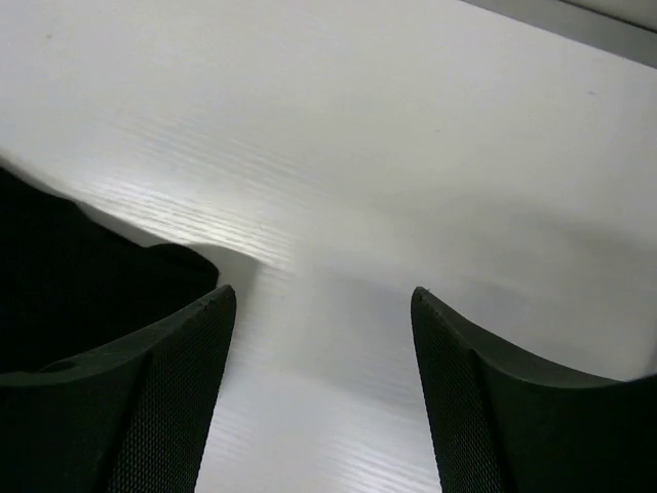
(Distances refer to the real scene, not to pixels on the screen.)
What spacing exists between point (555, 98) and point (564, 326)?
0.142m

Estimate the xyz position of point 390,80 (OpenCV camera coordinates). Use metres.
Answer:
(0.033, -0.101, 0.248)

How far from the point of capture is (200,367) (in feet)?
0.369

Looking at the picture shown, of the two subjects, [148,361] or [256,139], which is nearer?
[148,361]

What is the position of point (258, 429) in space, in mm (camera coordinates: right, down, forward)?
(-49, 115, 247)

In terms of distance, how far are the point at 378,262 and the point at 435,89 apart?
11.2 cm

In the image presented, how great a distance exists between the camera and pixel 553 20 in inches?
9.93

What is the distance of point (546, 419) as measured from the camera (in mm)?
52

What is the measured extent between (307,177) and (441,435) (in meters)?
0.176

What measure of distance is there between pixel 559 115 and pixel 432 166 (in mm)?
87

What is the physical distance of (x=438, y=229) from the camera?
248 millimetres

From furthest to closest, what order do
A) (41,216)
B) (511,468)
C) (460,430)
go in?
(41,216) > (460,430) > (511,468)

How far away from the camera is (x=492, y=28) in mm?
249

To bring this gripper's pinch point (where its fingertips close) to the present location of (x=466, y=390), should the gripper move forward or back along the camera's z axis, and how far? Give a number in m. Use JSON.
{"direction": "back", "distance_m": 0.066}

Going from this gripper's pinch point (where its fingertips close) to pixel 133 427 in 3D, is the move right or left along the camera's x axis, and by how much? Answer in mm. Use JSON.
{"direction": "left", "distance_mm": 33}

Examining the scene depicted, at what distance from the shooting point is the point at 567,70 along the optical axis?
25.0cm

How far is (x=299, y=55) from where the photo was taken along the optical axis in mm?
248

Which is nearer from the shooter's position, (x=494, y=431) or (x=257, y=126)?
(x=494, y=431)

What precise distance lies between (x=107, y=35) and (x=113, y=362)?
0.809 ft

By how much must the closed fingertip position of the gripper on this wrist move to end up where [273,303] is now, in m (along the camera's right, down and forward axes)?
(-0.033, 0.018, 0.098)

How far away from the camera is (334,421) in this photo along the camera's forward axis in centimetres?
24.7

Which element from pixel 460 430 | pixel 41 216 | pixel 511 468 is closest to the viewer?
pixel 511 468

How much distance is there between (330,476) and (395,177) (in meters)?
0.189

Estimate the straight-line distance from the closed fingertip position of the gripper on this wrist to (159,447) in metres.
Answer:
0.075

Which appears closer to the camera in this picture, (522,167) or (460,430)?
(460,430)

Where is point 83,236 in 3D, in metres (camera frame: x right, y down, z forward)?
(-0.154, -0.004, 0.241)

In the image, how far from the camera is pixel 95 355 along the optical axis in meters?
0.083
